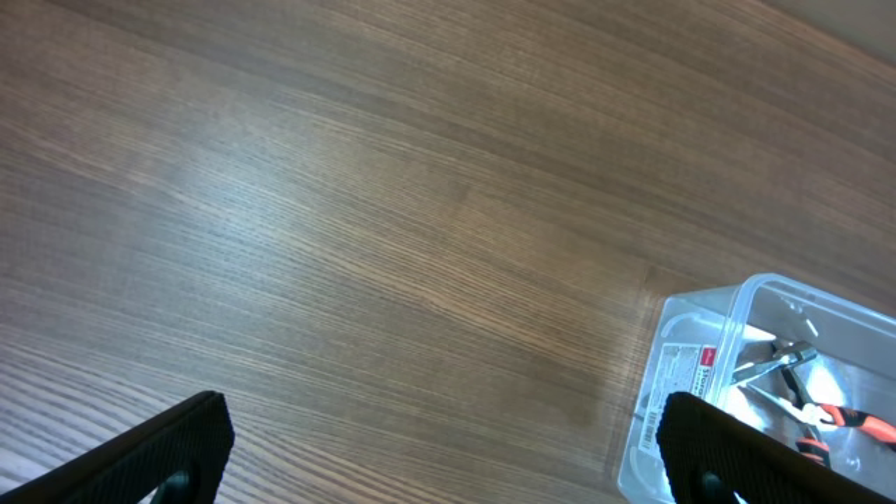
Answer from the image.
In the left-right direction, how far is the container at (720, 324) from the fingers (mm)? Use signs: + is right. 172
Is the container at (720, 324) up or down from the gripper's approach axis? down
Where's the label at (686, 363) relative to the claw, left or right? right
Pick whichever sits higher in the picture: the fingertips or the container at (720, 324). The container at (720, 324).
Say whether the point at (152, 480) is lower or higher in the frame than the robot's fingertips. Lower.
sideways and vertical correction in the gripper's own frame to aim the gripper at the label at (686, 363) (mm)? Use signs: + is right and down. [161, 129]
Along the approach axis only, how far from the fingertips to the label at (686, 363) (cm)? 17.1
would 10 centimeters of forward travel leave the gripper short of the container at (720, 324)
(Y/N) Y.
